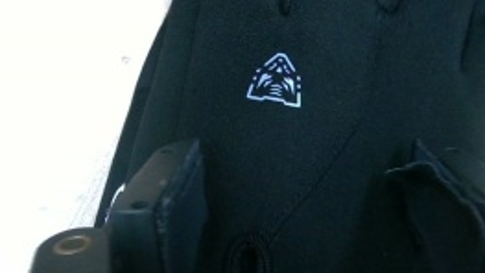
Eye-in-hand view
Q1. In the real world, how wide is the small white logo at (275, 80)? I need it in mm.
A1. approximately 11 mm

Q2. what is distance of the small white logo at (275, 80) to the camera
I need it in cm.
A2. approximately 9.6 cm

